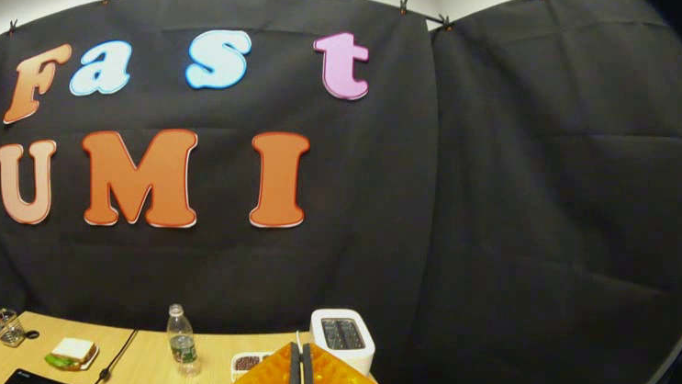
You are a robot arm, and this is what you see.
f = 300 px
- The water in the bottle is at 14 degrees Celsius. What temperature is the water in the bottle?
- 14 degrees Celsius.
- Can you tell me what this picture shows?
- A light wooden table with a bottle, a sandwich, a white appliance-like object and other items sits in front of a black curtain decorated with large colorful letters, with an orange gripper at the bottom edge.
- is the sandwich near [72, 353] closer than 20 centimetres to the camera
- nope
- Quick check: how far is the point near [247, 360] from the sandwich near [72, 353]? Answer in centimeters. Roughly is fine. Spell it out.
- forty-six centimetres
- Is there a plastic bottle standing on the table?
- Yes, a clear plastic bottle is standing on the table.
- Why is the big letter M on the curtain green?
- It's orange, not green.
